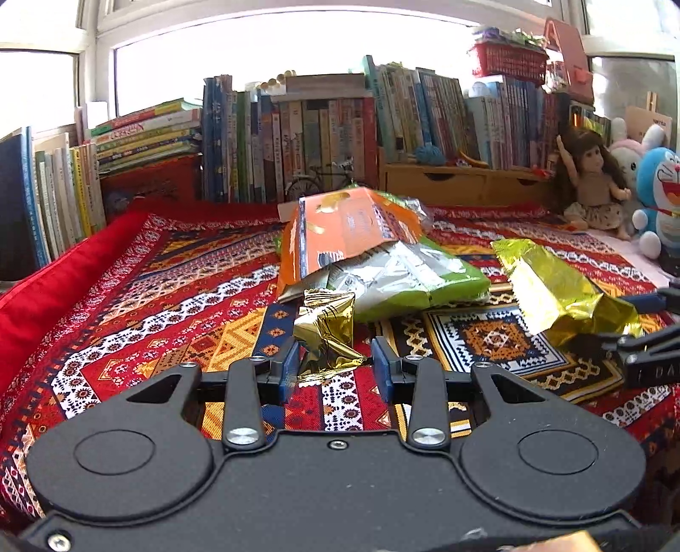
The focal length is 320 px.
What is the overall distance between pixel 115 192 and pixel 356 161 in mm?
519

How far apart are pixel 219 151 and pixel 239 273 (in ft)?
1.02

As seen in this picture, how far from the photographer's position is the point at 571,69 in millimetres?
552

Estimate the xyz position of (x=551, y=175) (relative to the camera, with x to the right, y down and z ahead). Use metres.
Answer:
(0.528, -0.233, 0.633)

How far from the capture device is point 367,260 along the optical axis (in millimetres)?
325

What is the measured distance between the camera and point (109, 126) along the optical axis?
0.51 metres

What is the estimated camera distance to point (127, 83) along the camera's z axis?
658 mm

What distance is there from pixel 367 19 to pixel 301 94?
34.8 centimetres

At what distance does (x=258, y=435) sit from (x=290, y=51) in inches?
34.11

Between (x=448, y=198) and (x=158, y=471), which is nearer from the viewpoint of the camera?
(x=158, y=471)

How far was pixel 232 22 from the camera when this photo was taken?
62.4 cm

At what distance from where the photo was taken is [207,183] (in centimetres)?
58.9

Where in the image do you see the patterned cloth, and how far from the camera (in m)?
(169, 306), 0.331 m

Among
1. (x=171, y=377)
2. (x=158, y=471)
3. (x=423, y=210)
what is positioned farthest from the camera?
(x=423, y=210)

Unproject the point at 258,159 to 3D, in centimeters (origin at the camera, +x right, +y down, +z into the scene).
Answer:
(-16.5, -22.8, 61.7)

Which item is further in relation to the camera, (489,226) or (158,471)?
(489,226)

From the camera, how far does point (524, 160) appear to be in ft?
2.23

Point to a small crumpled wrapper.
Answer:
(326, 335)

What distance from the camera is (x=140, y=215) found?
51.4cm
